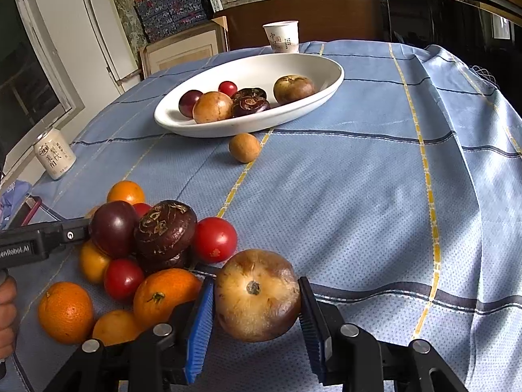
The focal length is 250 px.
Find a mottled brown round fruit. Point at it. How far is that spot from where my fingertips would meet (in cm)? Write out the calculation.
Where the fingertips would meet: at (259, 289), depth ≈ 12.9 cm
Mottled brown round fruit: at (245, 149), depth ≈ 21.0 cm
Forward = object depth - fingertip depth = 21.0 - 12.9 = 8.1 cm
Right of the fingertips ≈ -1.1 cm
Down from the fingertips ≈ -9.9 cm
Straight-line distance = sqrt(forward^2 + right^2 + down^2) = sqrt(8.1^2 + (-1.1)^2 + (-9.9)^2) = 12.8 cm
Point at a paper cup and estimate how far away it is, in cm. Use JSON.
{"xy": [283, 32], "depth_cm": 38.4}
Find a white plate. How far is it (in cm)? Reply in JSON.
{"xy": [258, 71], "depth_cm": 36.5}
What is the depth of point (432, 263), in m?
0.118
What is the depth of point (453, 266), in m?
0.112
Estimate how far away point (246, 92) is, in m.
0.261
